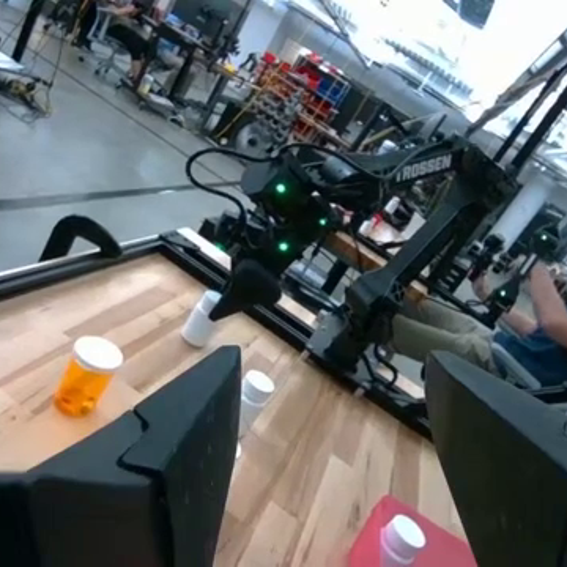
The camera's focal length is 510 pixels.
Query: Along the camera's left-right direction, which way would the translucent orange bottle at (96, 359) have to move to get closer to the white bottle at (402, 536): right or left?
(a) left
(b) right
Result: (b) right
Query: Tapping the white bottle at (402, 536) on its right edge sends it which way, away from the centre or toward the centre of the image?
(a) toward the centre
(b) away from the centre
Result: (a) toward the centre
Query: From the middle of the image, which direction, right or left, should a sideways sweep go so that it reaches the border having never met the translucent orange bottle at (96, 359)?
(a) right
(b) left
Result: (a) right
